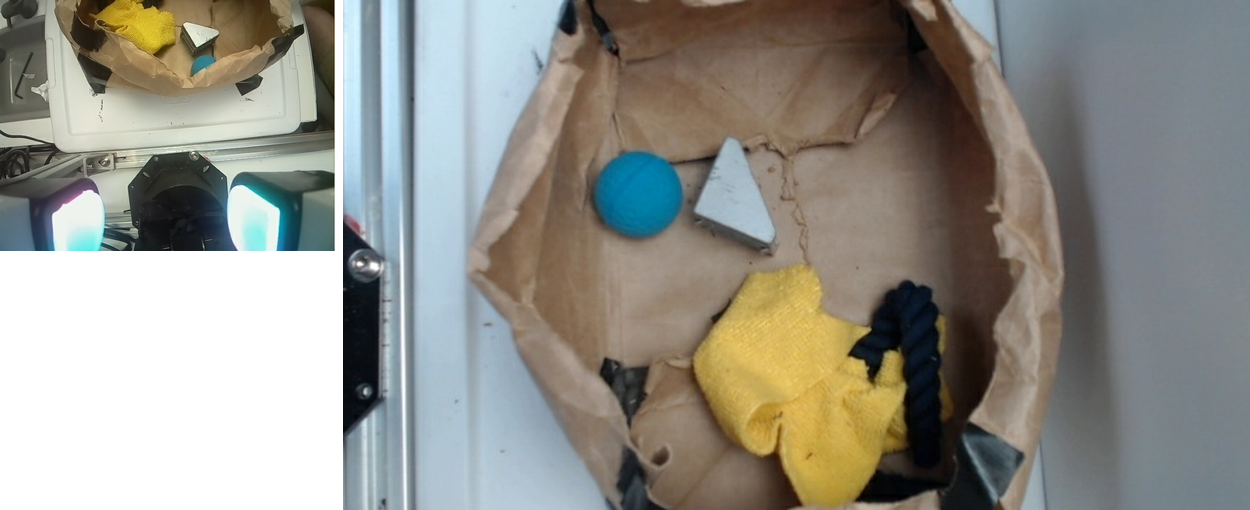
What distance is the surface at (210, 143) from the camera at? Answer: It's roughly 323 mm from the lens.
